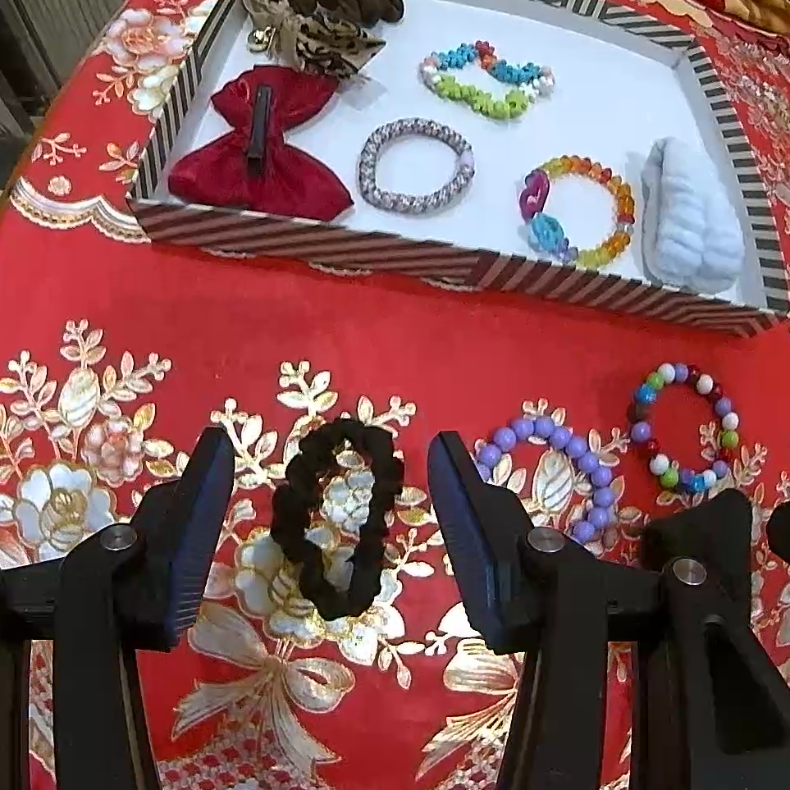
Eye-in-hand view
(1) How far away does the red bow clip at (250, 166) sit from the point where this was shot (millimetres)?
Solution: 219
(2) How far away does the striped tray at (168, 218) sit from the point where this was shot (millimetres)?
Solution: 200
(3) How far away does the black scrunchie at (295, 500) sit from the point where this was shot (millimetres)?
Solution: 182
